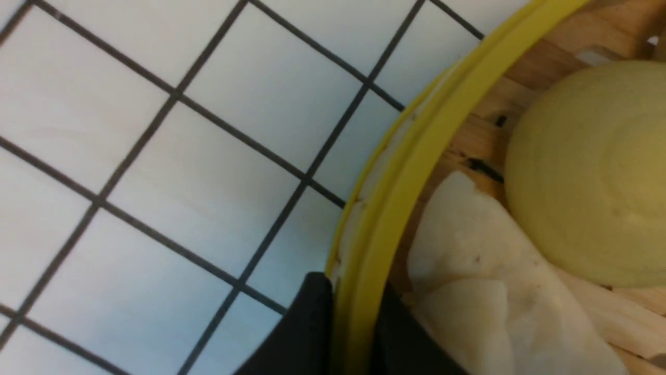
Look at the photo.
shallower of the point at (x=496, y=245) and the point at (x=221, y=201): the point at (x=496, y=245)
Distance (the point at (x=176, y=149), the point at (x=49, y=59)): 4.1 cm
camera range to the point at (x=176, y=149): 13.9 cm
